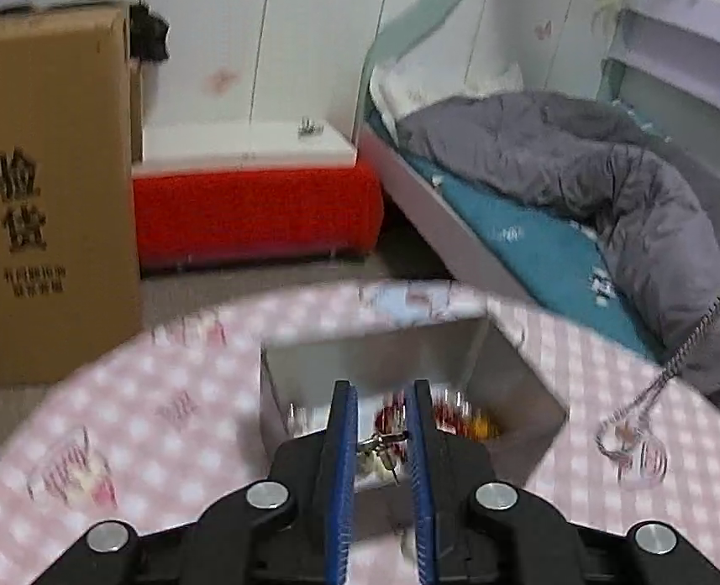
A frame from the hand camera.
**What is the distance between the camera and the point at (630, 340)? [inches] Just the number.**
35

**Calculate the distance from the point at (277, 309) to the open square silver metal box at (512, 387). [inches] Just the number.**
7

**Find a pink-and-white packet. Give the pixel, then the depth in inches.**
not in frame

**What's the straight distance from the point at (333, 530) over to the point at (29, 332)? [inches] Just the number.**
48

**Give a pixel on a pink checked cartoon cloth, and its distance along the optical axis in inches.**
(125, 471), 10 inches

